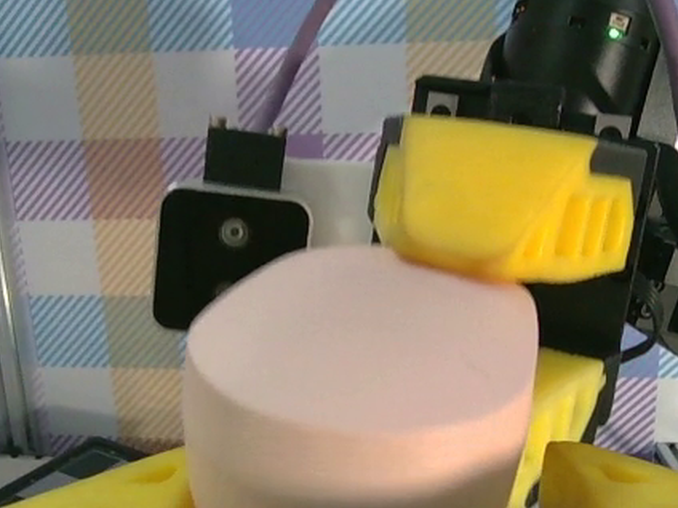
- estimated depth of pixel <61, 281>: 73.9 centimeters
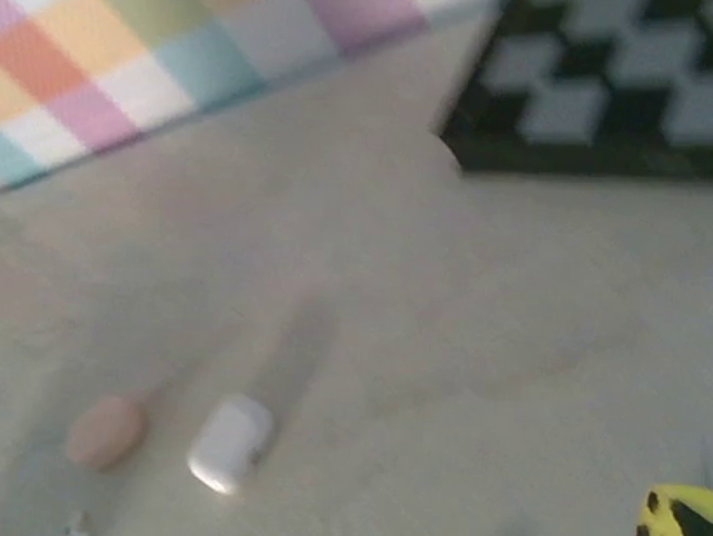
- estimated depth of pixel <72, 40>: 67.2 centimeters
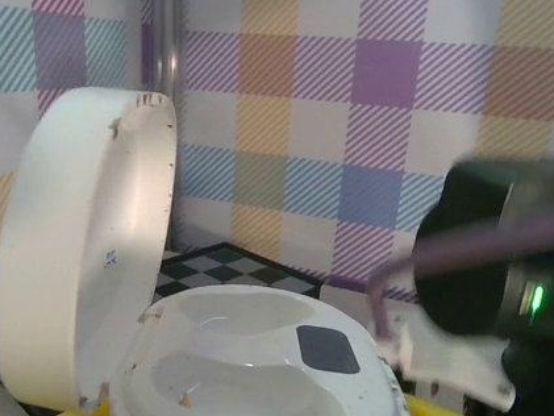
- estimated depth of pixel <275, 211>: 83.5 centimeters
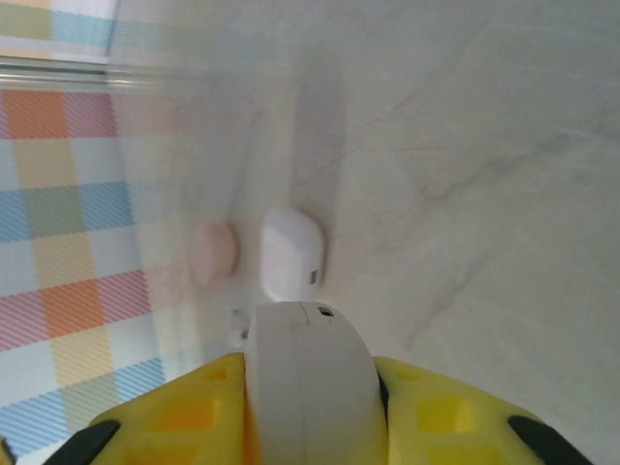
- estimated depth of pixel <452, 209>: 14.3 centimeters
